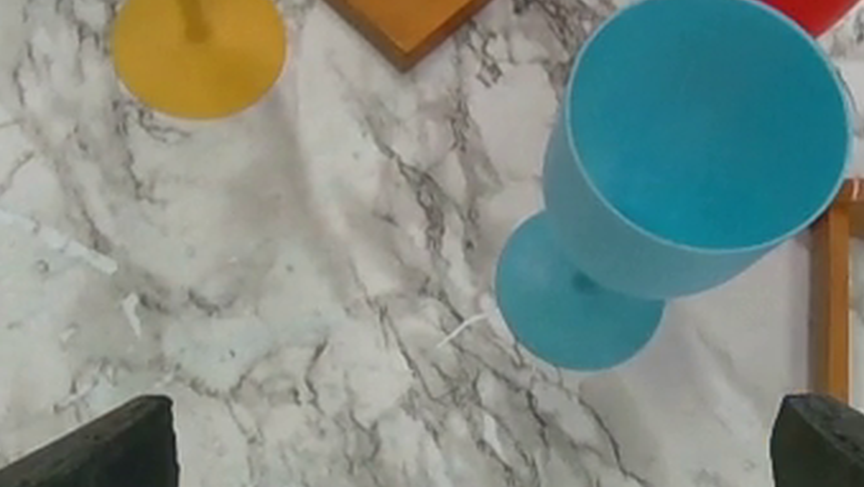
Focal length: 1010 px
the blue plastic goblet horizontal side vs hand = right
